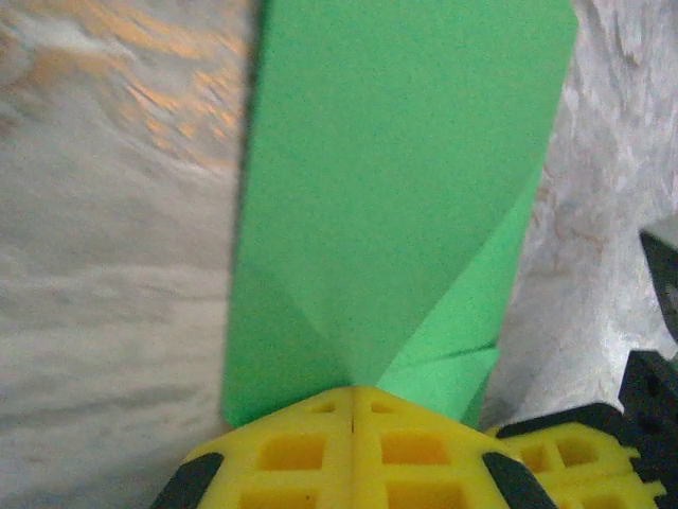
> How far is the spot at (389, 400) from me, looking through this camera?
8.2 cm
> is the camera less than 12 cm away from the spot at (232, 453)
yes
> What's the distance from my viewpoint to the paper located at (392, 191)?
8.3 cm
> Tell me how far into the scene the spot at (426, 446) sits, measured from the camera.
7.1 cm
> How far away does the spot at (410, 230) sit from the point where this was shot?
9.1 cm
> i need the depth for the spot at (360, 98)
7.3 cm
